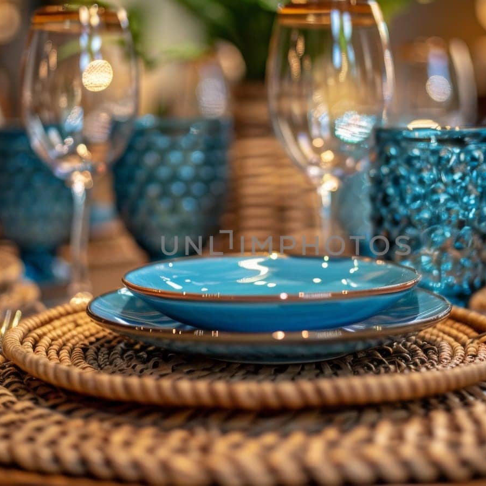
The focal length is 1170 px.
the blue dinner plate at x=266, y=343 distance to camera:
64 centimetres
direct distance the blue bubble-textured cup at x=445, y=202–the blue dinner plate at x=266, y=343:
26 centimetres
the point at x=129, y=192 depth from viewpoint:
114 centimetres
lens-to-blue bubble-textured cup at x=445, y=202 distance:
84 centimetres
